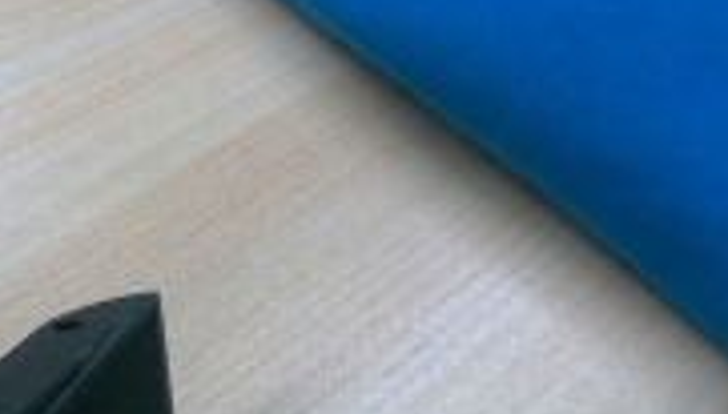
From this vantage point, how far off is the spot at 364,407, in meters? approximately 0.113 meters
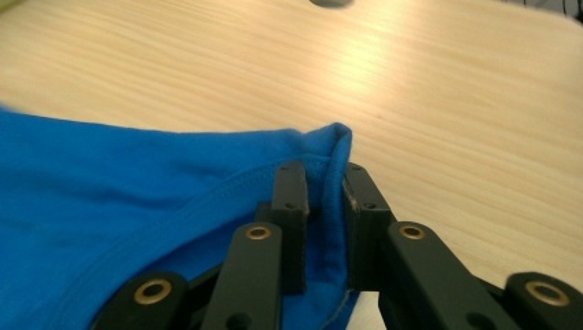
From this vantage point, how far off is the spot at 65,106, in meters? approximately 0.218 meters
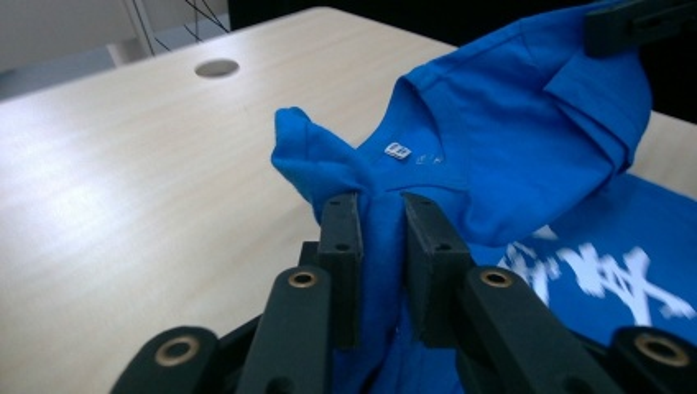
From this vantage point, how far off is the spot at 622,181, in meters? approximately 0.271 meters
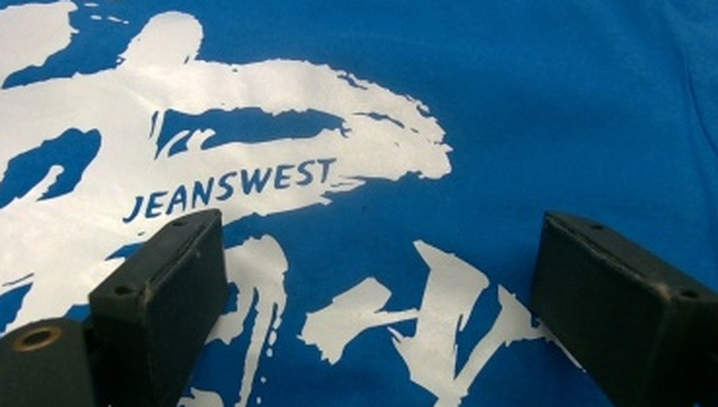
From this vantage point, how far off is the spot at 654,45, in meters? approximately 0.133 meters
